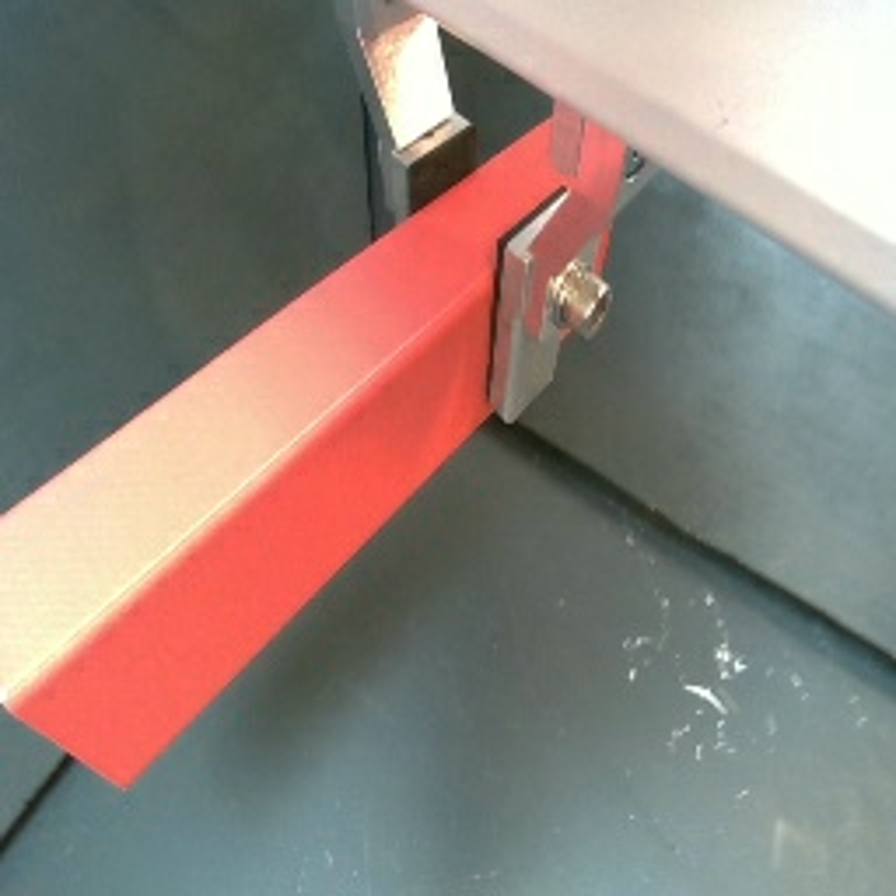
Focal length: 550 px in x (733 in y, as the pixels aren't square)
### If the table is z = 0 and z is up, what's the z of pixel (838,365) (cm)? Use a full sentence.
Pixel (838,365) is 5.4 cm above the table.

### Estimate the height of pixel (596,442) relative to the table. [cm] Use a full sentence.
Relative to the table, the height of pixel (596,442) is 1.6 cm.

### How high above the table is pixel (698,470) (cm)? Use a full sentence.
Relative to the table, the height of pixel (698,470) is 2.3 cm.

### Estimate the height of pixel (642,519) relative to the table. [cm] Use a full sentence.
Relative to the table, the height of pixel (642,519) is 0.0 cm.

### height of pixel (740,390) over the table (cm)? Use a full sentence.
Pixel (740,390) is 4.1 cm above the table.

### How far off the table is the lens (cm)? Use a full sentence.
The camera is 19.6 cm above the table.

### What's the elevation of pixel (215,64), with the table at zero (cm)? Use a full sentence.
Pixel (215,64) is 9.3 cm above the table.

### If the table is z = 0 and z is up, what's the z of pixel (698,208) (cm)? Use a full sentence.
Pixel (698,208) is 7.0 cm above the table.

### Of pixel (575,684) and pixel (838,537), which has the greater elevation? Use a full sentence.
The one that's higher is pixel (838,537).

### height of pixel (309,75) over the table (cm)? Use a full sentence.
Relative to the table, the height of pixel (309,75) is 7.7 cm.

